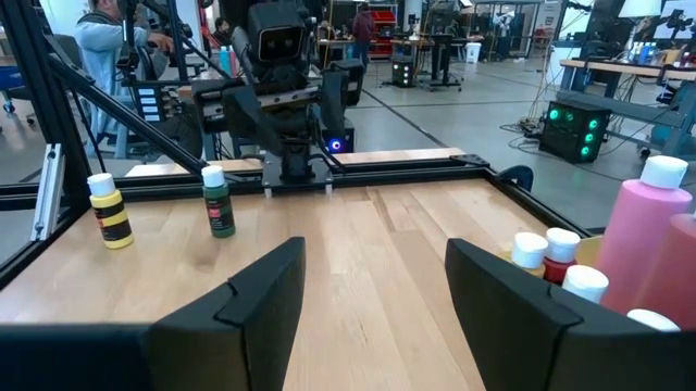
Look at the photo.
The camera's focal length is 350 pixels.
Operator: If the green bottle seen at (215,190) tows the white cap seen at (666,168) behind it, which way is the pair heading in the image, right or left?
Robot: left
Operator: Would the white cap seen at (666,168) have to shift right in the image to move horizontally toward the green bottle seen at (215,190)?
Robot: no
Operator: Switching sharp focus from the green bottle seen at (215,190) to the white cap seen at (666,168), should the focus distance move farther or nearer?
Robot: nearer
